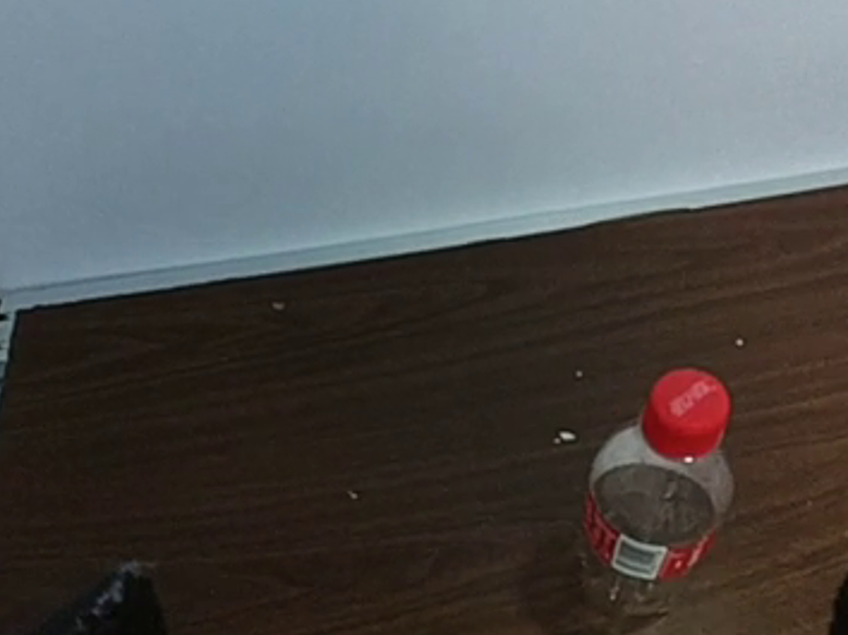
Operator: To tow the bottle at pixel (x=662, y=478) closer to the centre of the photo, which side of it should the rope be tied to, right or left?
Robot: left
Operator: For a grab at the centre of this view, which way should the robot correct to get the red cap at pixel (x=688, y=413), right or left?
Robot: right
